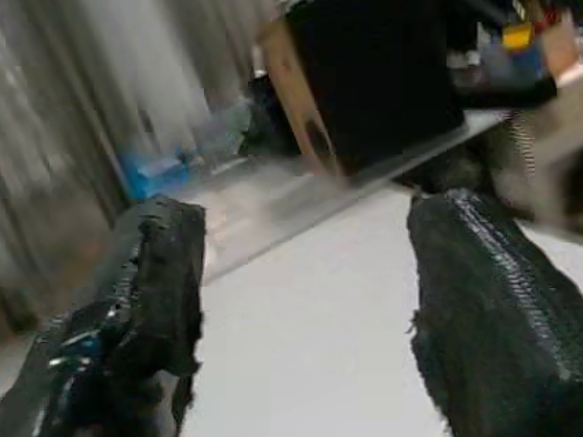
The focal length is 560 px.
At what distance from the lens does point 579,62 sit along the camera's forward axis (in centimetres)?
105.7

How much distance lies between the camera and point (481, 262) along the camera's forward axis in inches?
2.97

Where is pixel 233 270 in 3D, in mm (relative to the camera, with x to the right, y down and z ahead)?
(-89, 79, 854)

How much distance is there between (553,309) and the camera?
0.066 meters

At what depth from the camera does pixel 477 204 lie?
8.6 centimetres

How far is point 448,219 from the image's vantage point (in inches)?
3.38

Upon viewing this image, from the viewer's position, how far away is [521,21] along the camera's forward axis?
41.12 inches

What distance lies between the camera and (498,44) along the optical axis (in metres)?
1.032

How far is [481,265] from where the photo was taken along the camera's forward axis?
75 millimetres

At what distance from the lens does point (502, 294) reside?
0.231 ft
